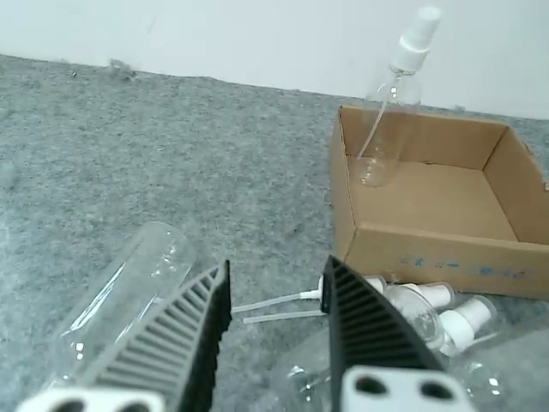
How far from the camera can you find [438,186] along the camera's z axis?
354 millimetres

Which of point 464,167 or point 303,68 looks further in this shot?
point 303,68

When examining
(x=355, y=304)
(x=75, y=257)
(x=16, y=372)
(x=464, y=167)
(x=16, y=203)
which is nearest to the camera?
(x=355, y=304)

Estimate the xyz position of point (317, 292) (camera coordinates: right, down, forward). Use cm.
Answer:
(3.0, 5.8, 26.3)

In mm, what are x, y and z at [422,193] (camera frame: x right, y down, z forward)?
(133, -12, 346)

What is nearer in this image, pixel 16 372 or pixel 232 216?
pixel 16 372

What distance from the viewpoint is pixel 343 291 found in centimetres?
11.0

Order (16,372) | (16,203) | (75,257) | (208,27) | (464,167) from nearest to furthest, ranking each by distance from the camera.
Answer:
(16,372) → (75,257) → (16,203) → (464,167) → (208,27)

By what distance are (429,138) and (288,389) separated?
0.255 metres

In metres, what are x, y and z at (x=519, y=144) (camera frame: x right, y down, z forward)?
(0.210, -0.053, 0.331)

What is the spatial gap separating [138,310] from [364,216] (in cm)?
18.6

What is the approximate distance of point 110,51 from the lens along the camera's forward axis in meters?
0.447

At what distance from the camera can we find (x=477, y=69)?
0.434 m

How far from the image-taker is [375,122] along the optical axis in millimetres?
317

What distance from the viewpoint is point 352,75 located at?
1.472 ft

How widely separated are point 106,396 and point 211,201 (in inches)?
9.86

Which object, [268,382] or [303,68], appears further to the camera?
[303,68]

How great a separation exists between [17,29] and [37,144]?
18.8cm

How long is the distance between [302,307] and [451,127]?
0.218 m

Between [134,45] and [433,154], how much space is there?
0.346 m

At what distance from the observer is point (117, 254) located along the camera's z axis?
10.65 inches

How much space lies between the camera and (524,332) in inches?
10.08

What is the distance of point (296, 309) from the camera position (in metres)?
0.253
